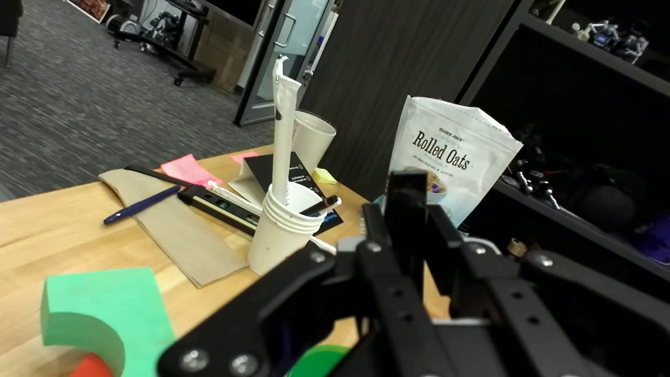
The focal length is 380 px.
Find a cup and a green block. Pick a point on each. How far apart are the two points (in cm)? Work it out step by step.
Cup: at (287, 228), depth ≈ 46.0 cm
Green block: at (103, 314), depth ≈ 28.2 cm
Offset across the image ≈ 12.1 cm
Depth offset = 46.0 - 28.2 = 17.8 cm
Total distance = √(offset across the image² + depth offset²) = √(12.1² + 17.8²) = 21.5 cm
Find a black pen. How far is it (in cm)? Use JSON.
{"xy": [328, 200], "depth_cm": 44.3}
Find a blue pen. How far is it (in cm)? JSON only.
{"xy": [145, 203], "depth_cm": 51.8}
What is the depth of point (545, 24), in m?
0.892
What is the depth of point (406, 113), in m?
0.705
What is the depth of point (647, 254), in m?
1.081
